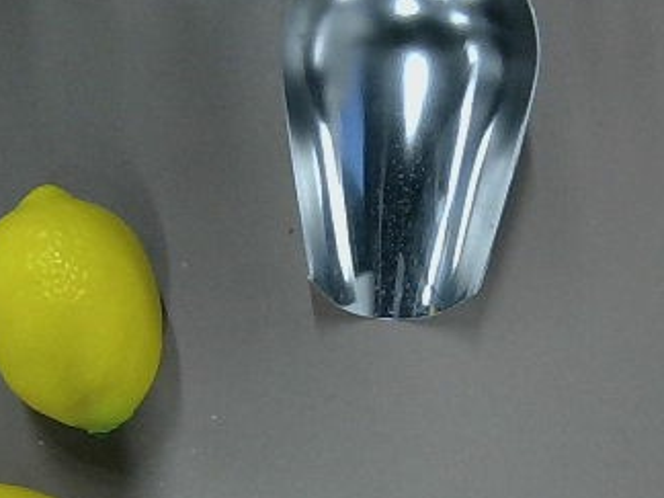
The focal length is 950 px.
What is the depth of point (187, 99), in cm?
38.9
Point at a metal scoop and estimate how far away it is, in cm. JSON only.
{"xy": [410, 23], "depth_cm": 35.5}
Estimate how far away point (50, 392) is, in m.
0.337
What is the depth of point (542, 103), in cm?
39.5
